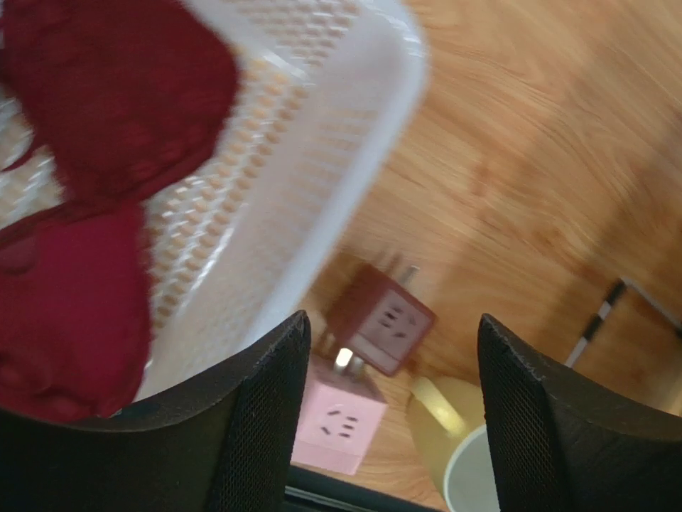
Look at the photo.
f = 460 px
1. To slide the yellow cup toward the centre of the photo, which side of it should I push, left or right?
right
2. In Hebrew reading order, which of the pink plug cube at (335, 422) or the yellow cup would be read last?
the pink plug cube
